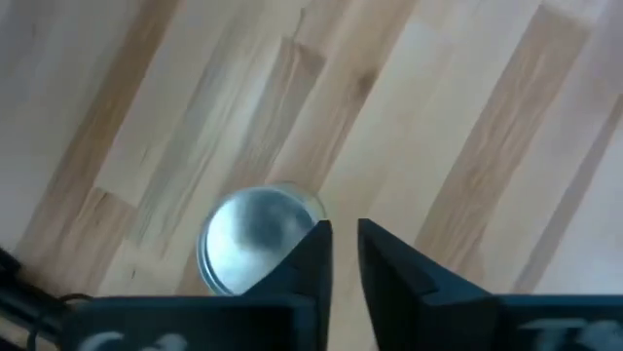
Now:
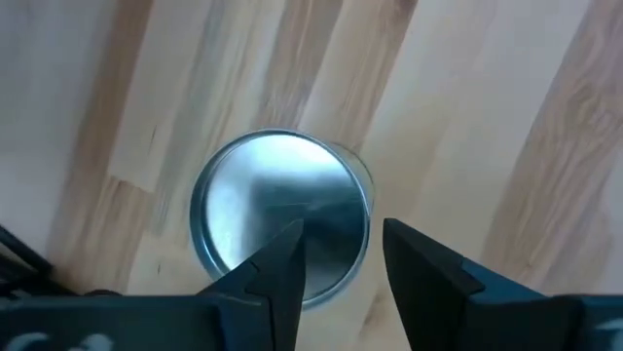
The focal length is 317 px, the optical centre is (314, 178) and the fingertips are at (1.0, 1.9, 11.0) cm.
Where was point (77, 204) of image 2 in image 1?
[57, 210]
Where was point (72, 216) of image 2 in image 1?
[50, 221]
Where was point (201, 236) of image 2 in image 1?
[203, 253]
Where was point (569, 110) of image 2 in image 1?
[466, 179]
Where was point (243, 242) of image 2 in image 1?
[235, 260]
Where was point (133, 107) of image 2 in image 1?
[128, 130]
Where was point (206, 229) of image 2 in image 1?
[206, 248]
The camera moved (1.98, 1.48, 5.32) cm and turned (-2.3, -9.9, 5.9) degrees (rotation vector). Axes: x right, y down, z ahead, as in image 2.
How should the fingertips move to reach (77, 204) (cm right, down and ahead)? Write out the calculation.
Same point in image 1: (57, 210)
Lens distortion: small
Without the rotation = (57, 210) rotated by (2.3, 9.9, -5.9) degrees = (141, 215)
Shift in x = 141 − 77 = 64 px
Pixels from centre = 141 − 314 = -173 px
Depth = (focal length × move right − pixels from centre × move ahead) / shift = (317 × 1.98 − (-173) × 5.32) / 64 = (627.66 − (-920.36)) / 64 = 1548.02 / 64 = 24.2 cm
Right of the camera ≈ -18.4 cm
Down from the camera ≈ 2.0 cm
Offset = (right, down, depth) − fingertips = (-18.4, 2.0, 24.2) − (1.0, 1.9, 11.0) = (-19.4, 0.1, 13.2) cm
If I closed now, would that point be between the fingertips? no
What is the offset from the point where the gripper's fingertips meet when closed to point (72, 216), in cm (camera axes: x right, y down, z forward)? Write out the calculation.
Same point in image 1: (50, 221)
Lens distortion: small
Without the rotation = (50, 221) rotated by (2.3, 9.9, -5.9) degrees = (137, 225)
Shift in x = 137 − 72 = 65 px
Pixels from centre = 137 − 314 = -177 px
Depth = (focal length × move right − pixels from centre × move ahead) / shift = (317 × 1.98 − (-177) × 5.32) / 65 = (627.66 − (-941.64)) / 65 = 1569.3 / 65 = 24.1 cm
Right of the camera ≈ -18.7 cm
Down from the camera ≈ 3.0 cm
Offset = (right, down, depth) − fingertips = (-18.7, 3.0, 24.1) − (1.0, 1.9, 11.0) = (-19.7, 1.1, 13.1) cm
If I closed now, would that point be between the fingertips? no
